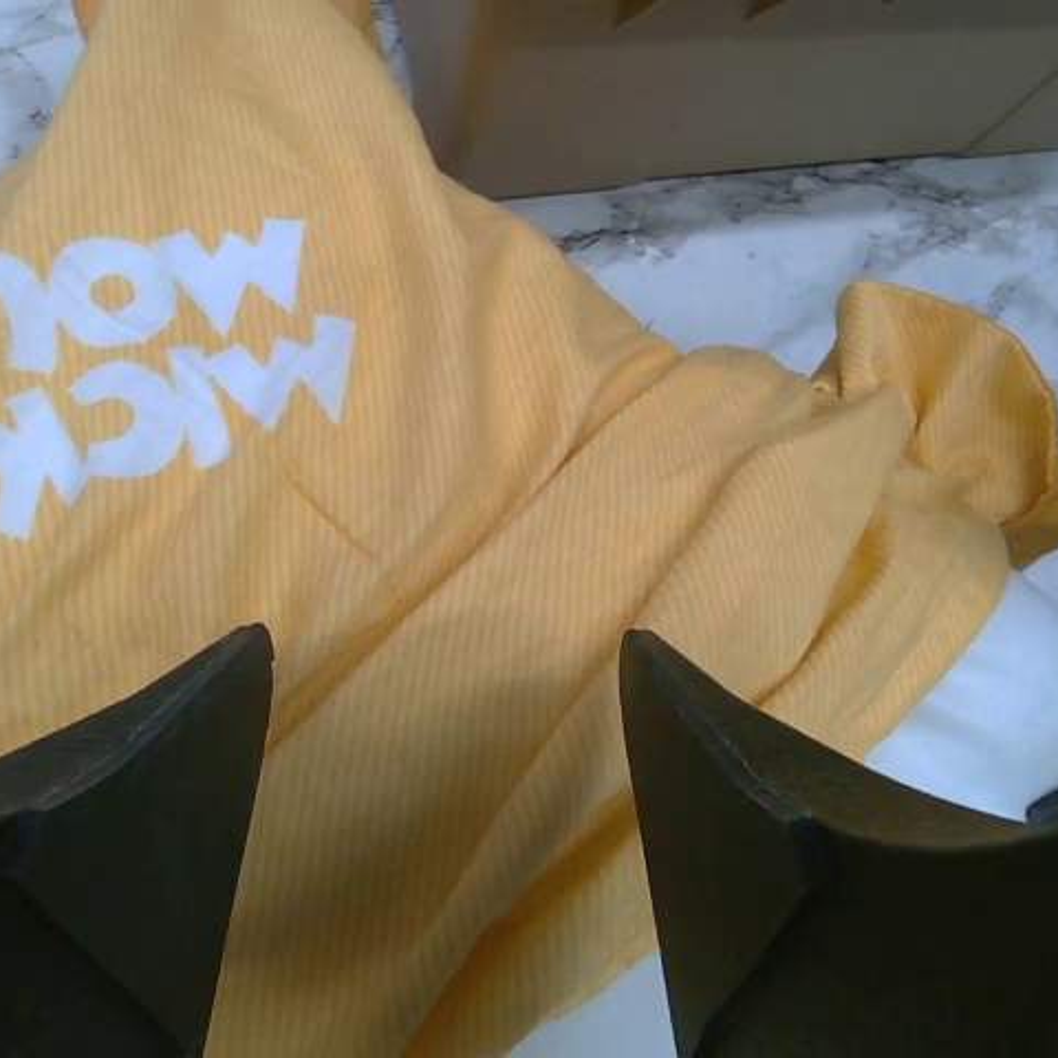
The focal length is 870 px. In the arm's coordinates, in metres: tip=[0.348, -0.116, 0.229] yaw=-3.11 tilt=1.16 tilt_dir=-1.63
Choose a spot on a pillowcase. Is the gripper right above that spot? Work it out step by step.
Pillowcase: pixel (435, 532)
Spot straight below the gripper: (429, 662)
Offset right in the picture ≈ 0.002 m
Offset up in the picture ≈ 0.028 m
Picture right, in the arm's axes = (cos(yaw), sin(yaw)) = (cos(-3.11), sin(-3.11)) = (-1.000, -0.032)
Picture up, in the arm's axes = (-sin(yaw), cos(yaw)) = (0.032, -1.000)
Move = offset right × picture right + offset up × picture up = 0.002 × (-1.000, -0.032) + 0.028 × (0.032, -1.000) = (-0.001, -0.028) m
New position = tip + move = (0.348, -0.116) + (-0.001, -0.028) = (0.347, -0.144) m
Distance to move = √((-0.001)² + (-0.028)²) = 0.028 m
Lined up (within 0.02 m)? 0.028 ≥ 0.02, so no
